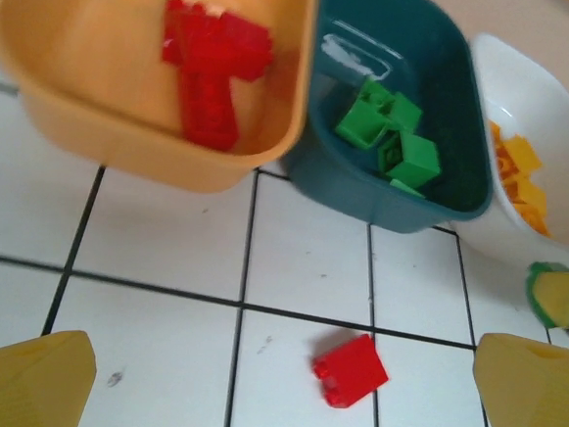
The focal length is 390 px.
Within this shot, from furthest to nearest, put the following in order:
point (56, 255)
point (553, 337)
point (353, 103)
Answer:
point (553, 337)
point (353, 103)
point (56, 255)

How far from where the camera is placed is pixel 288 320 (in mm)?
249

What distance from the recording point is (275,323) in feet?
0.801

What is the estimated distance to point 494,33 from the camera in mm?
501

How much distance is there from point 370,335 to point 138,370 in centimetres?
15.5

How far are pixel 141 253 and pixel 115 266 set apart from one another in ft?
0.054

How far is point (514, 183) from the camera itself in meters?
0.375

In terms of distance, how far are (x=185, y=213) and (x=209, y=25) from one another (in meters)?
0.129

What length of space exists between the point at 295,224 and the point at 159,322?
0.377ft

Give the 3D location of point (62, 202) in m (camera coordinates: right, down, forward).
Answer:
(-0.125, -0.006, 0.215)

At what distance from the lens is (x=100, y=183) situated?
229mm

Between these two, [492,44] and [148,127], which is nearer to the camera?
[148,127]

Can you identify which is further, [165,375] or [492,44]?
[492,44]

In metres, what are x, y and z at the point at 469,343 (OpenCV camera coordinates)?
(0.148, 0.104, 0.311)

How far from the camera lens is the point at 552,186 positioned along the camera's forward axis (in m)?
0.423

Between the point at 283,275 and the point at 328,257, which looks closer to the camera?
the point at 283,275

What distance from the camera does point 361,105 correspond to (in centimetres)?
29.7

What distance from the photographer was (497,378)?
8.7 cm

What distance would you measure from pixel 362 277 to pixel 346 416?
95 millimetres

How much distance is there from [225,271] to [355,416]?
123 mm

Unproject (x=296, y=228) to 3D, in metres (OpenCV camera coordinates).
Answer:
(0.008, 0.011, 0.280)

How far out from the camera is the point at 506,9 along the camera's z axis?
47.1 cm

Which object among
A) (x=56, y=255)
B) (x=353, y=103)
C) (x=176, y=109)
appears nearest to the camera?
(x=56, y=255)
